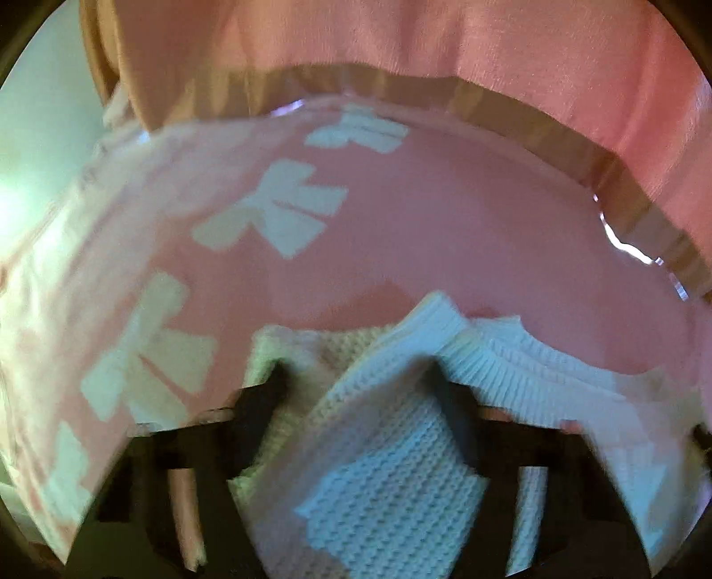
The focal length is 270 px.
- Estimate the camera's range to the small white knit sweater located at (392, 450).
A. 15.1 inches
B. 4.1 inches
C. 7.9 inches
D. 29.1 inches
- B. 4.1 inches
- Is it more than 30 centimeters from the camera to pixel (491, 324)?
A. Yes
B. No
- B. No
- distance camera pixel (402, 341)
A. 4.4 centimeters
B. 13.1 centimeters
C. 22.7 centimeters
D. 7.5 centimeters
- B. 13.1 centimeters
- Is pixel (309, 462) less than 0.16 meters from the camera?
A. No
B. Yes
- B. Yes
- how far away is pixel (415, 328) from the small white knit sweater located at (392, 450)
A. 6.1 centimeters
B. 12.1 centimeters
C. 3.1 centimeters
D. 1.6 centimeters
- A. 6.1 centimeters
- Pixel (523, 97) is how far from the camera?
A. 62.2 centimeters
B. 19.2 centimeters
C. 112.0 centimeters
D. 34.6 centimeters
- B. 19.2 centimeters
